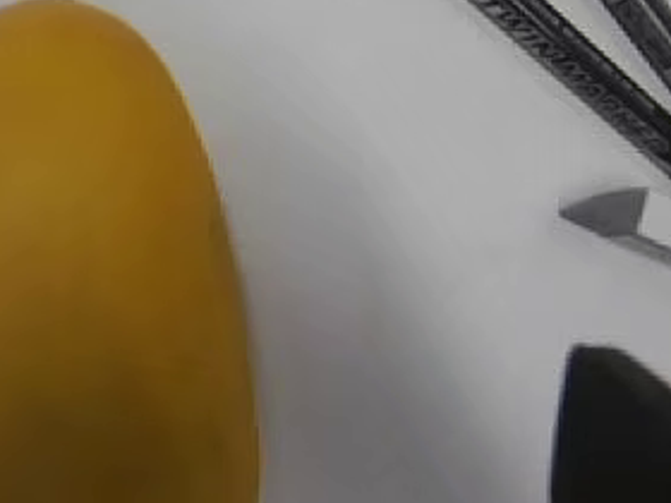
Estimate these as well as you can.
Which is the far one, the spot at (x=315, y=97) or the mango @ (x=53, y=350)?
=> the spot at (x=315, y=97)
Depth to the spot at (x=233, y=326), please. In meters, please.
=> around 0.21 m
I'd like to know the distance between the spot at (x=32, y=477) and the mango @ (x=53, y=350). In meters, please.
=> around 0.02 m
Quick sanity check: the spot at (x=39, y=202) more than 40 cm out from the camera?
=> nope
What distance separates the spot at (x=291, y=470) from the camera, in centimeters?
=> around 24 cm
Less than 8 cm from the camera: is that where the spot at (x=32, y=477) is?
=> nope
